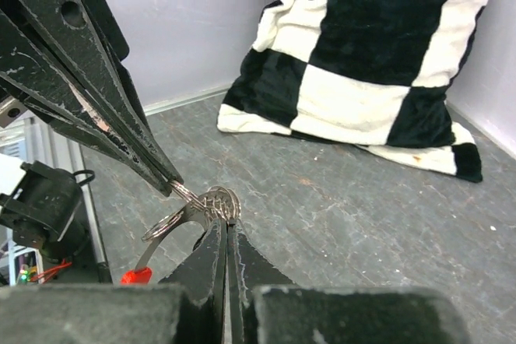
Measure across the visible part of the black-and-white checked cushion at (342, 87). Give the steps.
Real span ≈ 36.1 cm
Edges: (233, 84), (446, 90)
Span in the image = √((446 − 233)² + (90 − 84)²) = 213 px
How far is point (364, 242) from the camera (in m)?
0.495
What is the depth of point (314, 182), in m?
0.559
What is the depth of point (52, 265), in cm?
46.1
